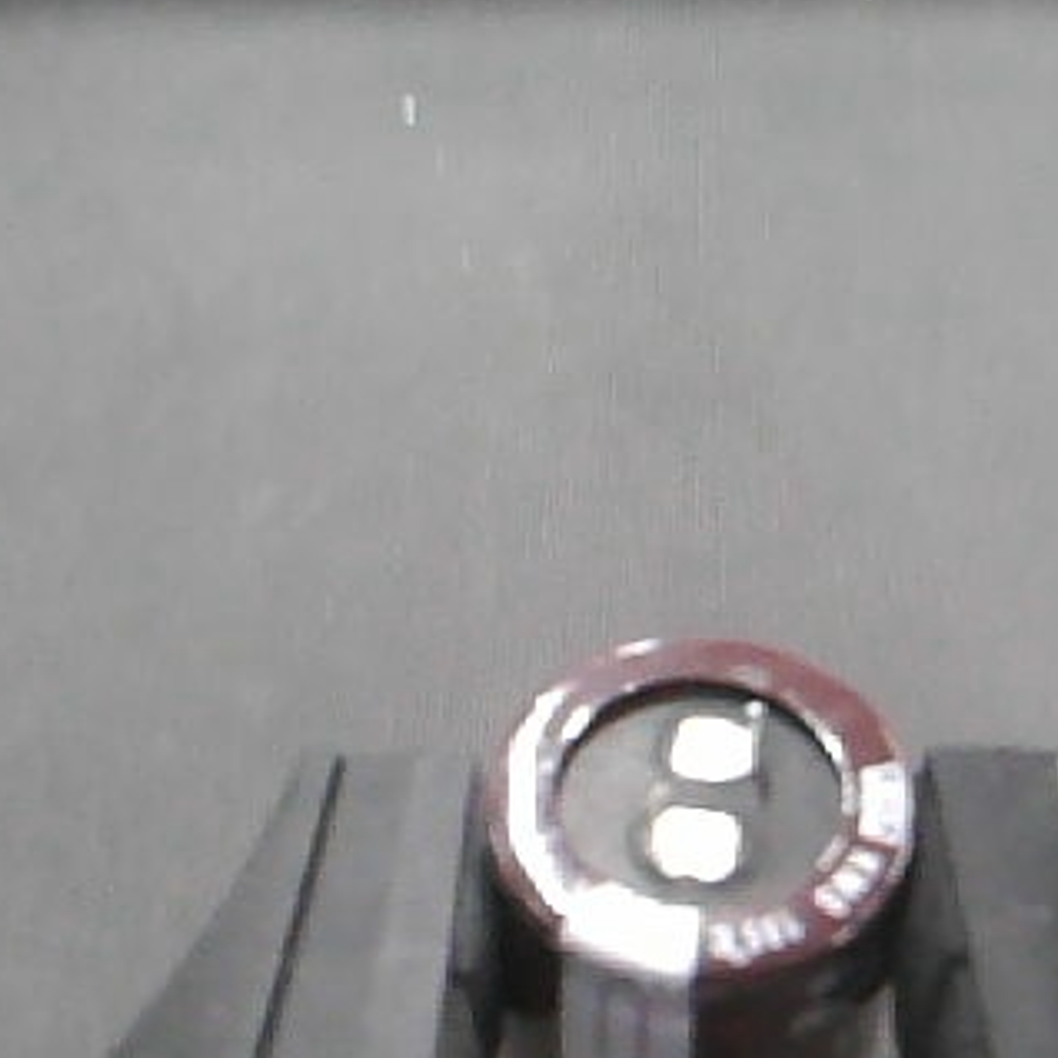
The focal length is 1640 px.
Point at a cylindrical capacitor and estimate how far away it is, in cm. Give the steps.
Pixel: (703, 803)
Endpoints: (509, 970), (884, 943)
Apparent size = sqrt((884 - 509)^2 + (970 - 943)^2) = 376 px
Actual size ≈ 2.4 cm
Distance = focal length * actual size / apparent size = 1640 * 2.4 / 376 = 10.5 cm
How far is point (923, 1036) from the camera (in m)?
0.097
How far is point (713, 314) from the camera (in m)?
0.562
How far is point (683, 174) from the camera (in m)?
0.622
